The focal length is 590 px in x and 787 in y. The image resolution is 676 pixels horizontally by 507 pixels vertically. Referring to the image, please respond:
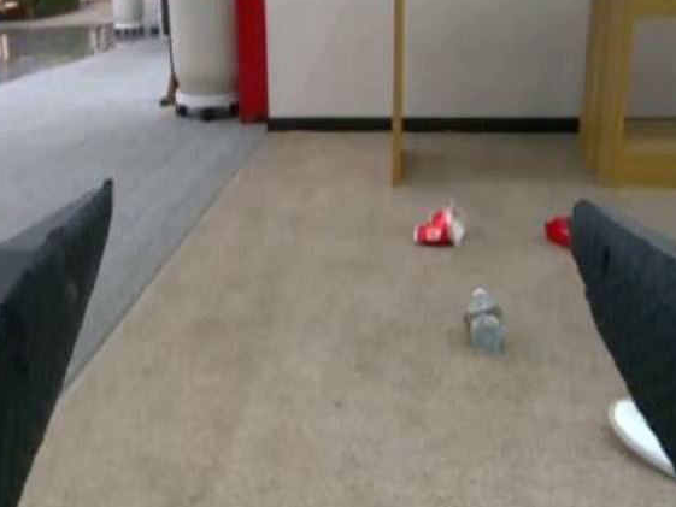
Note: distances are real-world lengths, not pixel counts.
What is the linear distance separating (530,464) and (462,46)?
166.9 cm

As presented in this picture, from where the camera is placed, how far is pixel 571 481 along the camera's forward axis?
2.677 ft

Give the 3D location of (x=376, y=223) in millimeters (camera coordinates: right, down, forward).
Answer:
(104, -61, 1577)

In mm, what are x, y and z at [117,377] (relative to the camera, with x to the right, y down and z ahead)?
(-385, 163, 1008)

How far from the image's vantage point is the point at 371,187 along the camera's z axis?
71.69 inches

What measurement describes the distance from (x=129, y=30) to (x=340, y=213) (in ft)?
16.816

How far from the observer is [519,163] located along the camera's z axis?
1.981 m

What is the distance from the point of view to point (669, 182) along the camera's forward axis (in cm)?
174.1

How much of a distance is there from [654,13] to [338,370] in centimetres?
126.5

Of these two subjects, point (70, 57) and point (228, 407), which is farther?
point (70, 57)

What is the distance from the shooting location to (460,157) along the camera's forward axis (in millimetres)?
2075

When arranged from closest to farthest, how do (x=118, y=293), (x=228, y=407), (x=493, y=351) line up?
(x=228, y=407) → (x=493, y=351) → (x=118, y=293)

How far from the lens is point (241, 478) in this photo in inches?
32.15

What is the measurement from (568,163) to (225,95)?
56.38 inches

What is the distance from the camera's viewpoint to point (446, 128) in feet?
7.710

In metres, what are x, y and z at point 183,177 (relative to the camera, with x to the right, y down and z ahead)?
(-0.514, -0.191, 1.929)

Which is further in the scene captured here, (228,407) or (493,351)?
(493,351)

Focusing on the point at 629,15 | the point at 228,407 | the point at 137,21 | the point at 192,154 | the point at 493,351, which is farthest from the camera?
the point at 137,21

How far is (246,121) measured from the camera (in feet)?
8.385

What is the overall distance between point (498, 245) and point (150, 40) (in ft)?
15.507

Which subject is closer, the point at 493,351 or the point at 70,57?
the point at 493,351

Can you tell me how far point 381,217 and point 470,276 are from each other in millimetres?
359

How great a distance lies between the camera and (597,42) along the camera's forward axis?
1.927 metres
